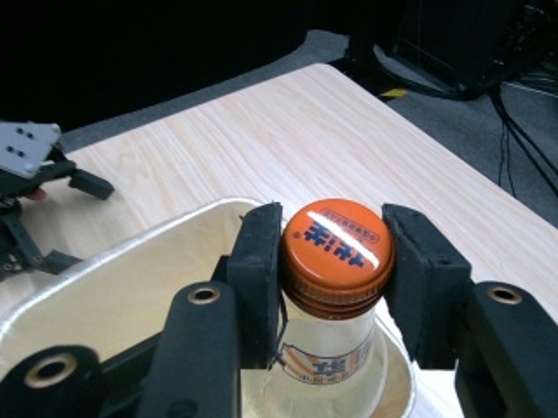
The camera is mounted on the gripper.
please estimate depth for pixel <227, 201>
In feet, please. 0.8ft.
How far does pixel <529, 157> sit from pixel <227, 201>? In feet, please. 5.0ft.
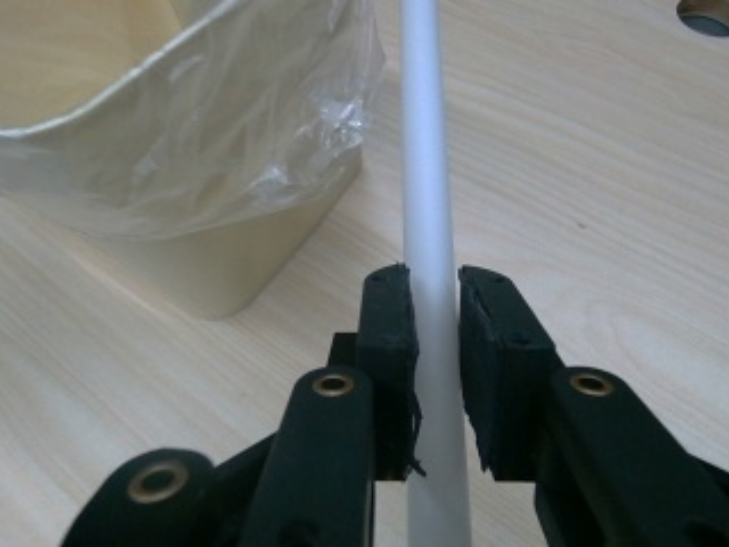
please estimate depth for pixel <673, 176>
In feet, please. 0.9ft.
How far does pixel <322, 390> sit from pixel <673, 176>? In feet, please. 0.9ft.
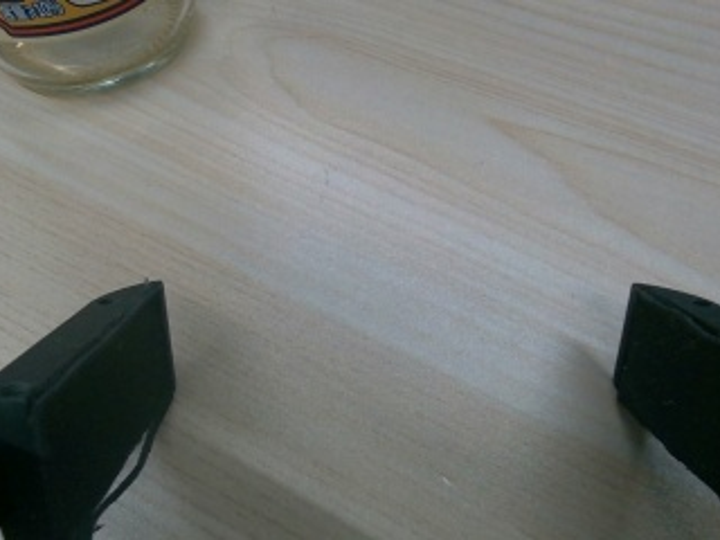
please estimate depth for pixel <334, 129>
In feet, please. 0.4ft.
How far does pixel <543, 187> sit from pixel <145, 428>? In feet, please. 0.3ft.
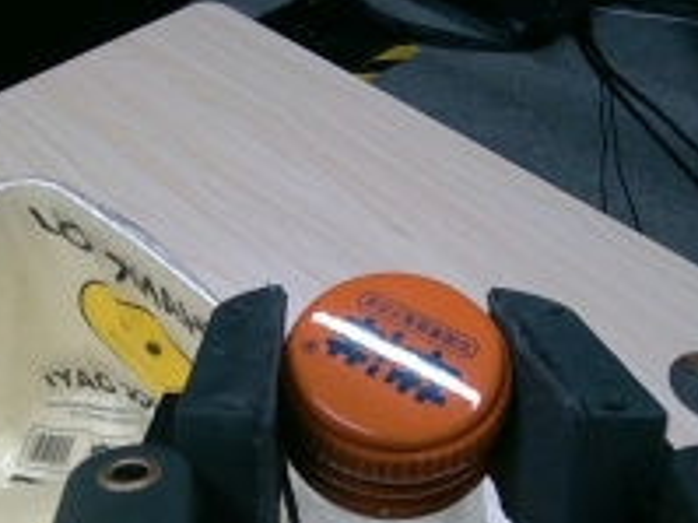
please estimate depth for pixel <180, 54>
In feet, please. 2.2ft.
How far does pixel <692, 50> sit from pixel <682, 124>? In feet, please. 1.0ft.
